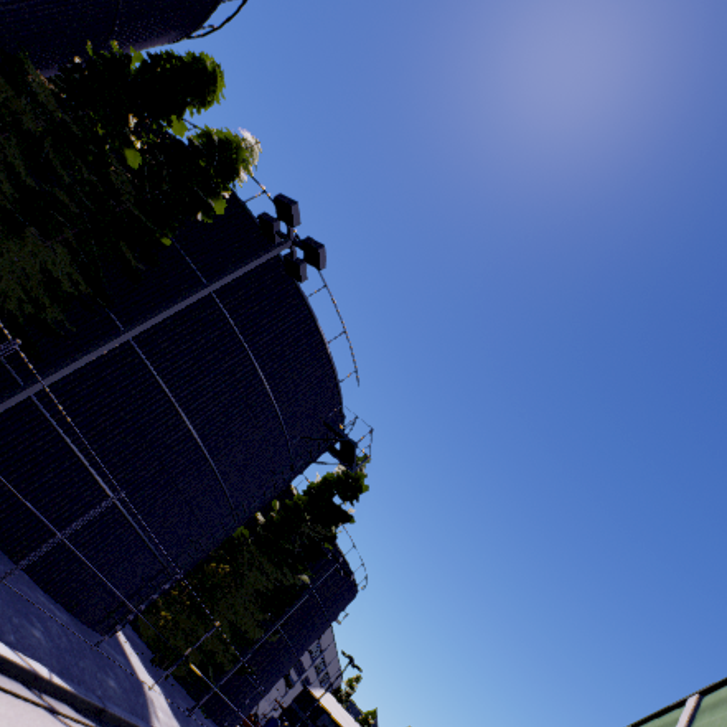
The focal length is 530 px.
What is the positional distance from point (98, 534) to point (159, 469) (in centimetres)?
261

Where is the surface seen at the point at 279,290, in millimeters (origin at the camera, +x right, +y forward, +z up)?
(-3086, 19702, 2654)

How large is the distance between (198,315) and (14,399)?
7.85 m

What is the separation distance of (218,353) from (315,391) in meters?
4.64

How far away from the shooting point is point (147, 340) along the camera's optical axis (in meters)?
17.1

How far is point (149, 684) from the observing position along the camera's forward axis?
67.0 feet

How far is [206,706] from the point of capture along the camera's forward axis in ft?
103

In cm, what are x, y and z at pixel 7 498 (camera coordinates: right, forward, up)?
(-987, 1487, -378)

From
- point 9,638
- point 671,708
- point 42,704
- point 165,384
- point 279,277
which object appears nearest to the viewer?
point 42,704

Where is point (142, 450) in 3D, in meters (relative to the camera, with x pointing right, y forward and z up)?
(-7.05, 17.04, -2.82)

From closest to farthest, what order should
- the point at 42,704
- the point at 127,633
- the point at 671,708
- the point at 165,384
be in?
the point at 42,704 < the point at 165,384 < the point at 671,708 < the point at 127,633

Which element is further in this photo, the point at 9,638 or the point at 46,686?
the point at 9,638

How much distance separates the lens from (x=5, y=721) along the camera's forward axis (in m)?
7.56

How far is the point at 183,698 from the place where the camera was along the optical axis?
2728 cm

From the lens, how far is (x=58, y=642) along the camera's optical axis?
13.4 metres

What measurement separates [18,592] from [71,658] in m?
2.44

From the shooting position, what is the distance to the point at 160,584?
63.7 ft

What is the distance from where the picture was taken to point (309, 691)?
6629 centimetres

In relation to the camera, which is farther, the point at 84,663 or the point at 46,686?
the point at 84,663

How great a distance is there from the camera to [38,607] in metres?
13.3

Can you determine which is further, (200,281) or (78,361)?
(200,281)

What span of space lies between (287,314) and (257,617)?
1779cm

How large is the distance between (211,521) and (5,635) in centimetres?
992
